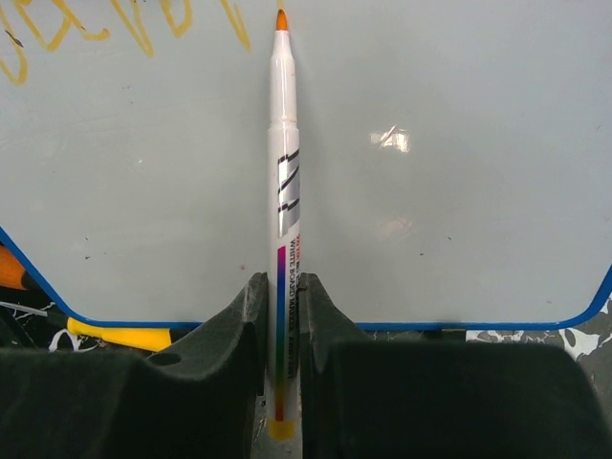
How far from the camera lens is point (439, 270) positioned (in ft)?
0.64

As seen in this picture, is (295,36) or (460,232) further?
(460,232)

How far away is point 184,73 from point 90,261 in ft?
0.40

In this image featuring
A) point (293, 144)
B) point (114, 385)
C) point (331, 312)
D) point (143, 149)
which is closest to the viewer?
point (114, 385)

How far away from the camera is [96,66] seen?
14.2cm

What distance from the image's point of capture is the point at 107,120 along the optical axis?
0.16m

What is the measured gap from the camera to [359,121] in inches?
5.81

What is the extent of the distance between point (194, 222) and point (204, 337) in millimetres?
111

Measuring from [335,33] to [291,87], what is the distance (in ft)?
0.07

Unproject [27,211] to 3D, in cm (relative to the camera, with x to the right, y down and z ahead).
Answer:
(-13.1, -0.8, 19.3)

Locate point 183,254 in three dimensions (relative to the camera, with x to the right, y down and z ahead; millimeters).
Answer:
(-60, 13, 204)

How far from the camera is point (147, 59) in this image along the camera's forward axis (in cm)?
13.9

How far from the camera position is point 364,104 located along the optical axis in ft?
0.47

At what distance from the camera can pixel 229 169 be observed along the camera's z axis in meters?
0.17

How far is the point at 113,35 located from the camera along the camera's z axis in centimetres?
13.5

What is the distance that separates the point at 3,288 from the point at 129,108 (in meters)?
0.23

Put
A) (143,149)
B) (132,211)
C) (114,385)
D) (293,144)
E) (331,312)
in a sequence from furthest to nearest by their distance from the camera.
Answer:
(132,211) > (143,149) > (293,144) > (331,312) > (114,385)

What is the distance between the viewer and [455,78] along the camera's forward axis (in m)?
0.13

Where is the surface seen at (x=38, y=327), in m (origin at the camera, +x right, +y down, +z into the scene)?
(-0.187, 0.069, 0.287)

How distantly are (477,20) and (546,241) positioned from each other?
102 millimetres

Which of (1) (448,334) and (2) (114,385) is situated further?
(1) (448,334)

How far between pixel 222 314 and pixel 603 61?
136 mm

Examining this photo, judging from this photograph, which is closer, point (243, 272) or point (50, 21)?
point (50, 21)
